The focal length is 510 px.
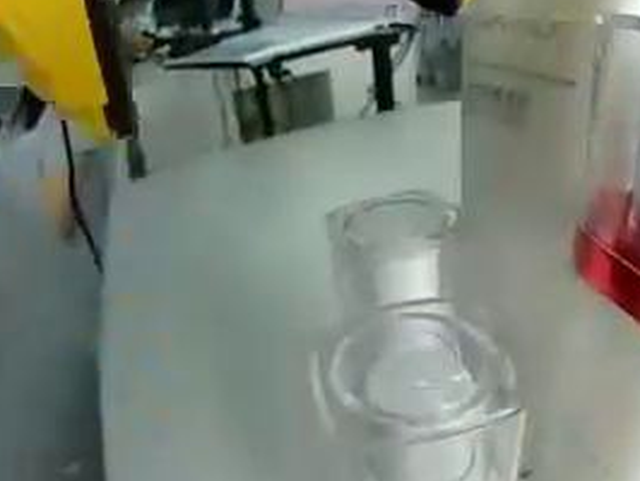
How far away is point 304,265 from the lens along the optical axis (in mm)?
349

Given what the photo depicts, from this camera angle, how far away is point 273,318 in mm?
298

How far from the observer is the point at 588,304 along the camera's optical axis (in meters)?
0.081

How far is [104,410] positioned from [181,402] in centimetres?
4.9

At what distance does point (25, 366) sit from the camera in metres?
0.316

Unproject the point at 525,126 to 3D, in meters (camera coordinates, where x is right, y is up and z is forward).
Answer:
(0.043, 0.027, 0.103)

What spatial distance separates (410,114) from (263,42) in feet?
0.764

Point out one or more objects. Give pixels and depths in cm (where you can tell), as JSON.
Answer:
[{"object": "clear cap", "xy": [417, 453]}, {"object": "white tube", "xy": [547, 58], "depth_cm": 9.3}]

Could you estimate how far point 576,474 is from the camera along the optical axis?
3.50 inches

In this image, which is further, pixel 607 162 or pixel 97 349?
pixel 97 349

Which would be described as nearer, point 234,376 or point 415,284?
point 415,284

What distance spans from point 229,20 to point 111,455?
1518 mm

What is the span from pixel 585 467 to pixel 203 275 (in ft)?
1.026

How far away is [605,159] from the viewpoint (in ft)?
0.276

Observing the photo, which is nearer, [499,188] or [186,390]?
[499,188]

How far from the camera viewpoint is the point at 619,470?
3.07 inches

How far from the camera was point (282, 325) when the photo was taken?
0.289 metres

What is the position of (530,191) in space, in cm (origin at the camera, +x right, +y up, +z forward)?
(4.4, 1.2, 10.4)
